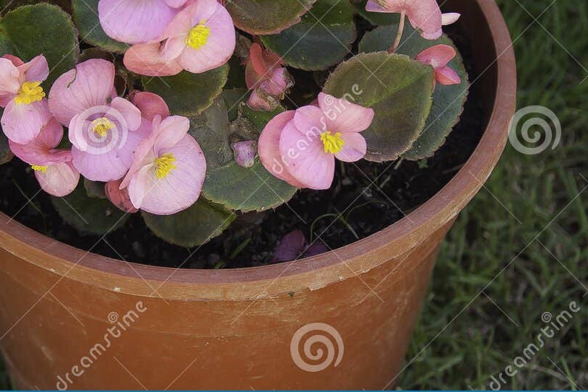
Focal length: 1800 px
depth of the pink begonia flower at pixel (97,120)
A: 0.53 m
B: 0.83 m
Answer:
A
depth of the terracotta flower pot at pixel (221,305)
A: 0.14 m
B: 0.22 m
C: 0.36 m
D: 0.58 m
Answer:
D
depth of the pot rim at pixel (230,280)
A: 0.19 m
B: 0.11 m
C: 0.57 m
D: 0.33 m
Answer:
C
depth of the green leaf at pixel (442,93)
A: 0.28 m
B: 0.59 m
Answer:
B
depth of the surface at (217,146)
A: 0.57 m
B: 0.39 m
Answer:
A
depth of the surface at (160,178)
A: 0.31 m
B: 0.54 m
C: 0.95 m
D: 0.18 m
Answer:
B
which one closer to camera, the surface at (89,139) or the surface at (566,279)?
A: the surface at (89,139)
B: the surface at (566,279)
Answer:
A
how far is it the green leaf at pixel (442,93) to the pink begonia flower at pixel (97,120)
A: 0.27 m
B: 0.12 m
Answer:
B
